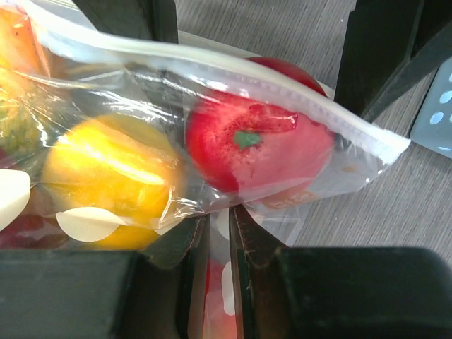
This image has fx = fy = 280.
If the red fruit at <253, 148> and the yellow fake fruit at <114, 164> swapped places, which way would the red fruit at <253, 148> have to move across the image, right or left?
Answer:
Left
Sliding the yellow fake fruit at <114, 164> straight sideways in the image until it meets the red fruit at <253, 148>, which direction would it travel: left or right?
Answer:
Right
